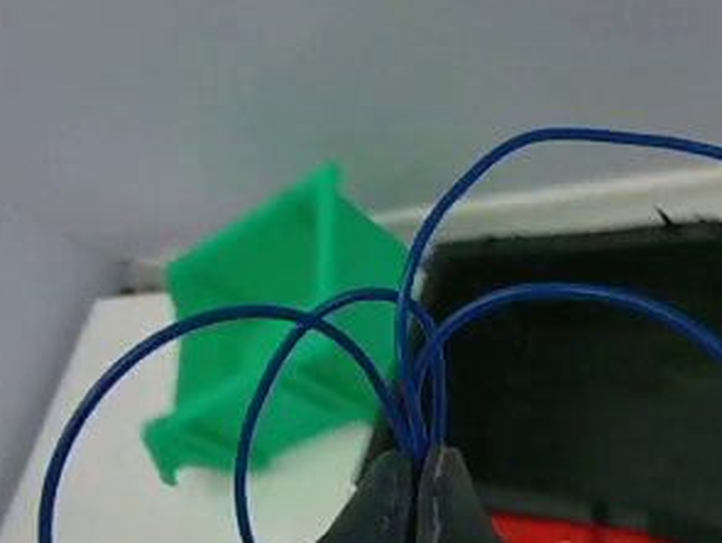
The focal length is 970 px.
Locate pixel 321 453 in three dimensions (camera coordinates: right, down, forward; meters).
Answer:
(-0.022, 0.104, 0.550)

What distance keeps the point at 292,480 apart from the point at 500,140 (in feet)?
0.74

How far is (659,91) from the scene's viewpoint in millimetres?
431

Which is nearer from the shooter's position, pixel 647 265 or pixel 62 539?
pixel 647 265

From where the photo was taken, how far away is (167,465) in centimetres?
55.9

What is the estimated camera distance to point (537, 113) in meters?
0.48

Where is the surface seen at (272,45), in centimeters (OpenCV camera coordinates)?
(-4.3, -11.3, 50.5)

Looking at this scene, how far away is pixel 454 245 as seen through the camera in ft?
1.44

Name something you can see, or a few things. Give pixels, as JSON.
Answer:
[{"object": "dark blue wire", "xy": [603, 294]}]

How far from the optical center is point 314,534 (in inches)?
20.57

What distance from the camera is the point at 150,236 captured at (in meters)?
0.79

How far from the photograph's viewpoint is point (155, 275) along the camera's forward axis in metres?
0.81

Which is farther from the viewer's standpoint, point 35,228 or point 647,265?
point 35,228

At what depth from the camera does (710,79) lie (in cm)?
41.0

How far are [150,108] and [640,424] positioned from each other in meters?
0.36

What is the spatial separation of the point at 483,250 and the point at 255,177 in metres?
0.26

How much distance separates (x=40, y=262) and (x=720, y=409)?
0.59 meters

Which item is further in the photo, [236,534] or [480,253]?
[236,534]
